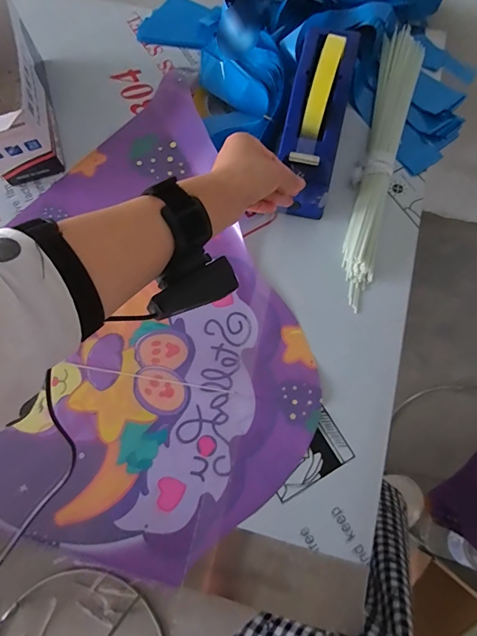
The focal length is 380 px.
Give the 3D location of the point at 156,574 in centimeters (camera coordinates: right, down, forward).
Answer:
(-8.0, 25.1, 37.6)

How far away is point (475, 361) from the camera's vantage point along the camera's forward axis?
0.86 meters

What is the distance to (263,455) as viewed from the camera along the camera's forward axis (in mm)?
402

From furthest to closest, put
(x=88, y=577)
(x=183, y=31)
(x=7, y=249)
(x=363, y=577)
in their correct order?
(x=88, y=577) → (x=183, y=31) → (x=363, y=577) → (x=7, y=249)

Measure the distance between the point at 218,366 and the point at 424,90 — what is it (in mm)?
483

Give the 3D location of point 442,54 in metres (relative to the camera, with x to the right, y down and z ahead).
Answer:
(0.292, -0.378, 0.552)

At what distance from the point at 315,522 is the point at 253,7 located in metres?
0.68

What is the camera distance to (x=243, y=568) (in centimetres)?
37.8

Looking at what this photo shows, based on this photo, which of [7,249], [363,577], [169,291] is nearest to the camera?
[7,249]

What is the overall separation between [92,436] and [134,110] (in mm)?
443

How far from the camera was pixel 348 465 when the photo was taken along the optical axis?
40.1cm

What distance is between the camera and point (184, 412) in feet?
1.38

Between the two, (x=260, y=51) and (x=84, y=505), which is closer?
(x=84, y=505)

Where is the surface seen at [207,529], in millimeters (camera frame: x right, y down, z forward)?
(-31, 212, 384)

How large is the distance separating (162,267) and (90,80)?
0.46 meters

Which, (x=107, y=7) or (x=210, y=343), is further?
(x=107, y=7)

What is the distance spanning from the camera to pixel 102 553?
1.264 feet

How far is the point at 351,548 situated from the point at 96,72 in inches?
27.61

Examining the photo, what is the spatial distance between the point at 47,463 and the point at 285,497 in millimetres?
256

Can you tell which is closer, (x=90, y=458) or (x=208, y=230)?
(x=208, y=230)

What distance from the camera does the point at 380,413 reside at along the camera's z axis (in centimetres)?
41.2

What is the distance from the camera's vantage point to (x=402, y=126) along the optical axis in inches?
20.31

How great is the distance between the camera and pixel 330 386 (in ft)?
1.40
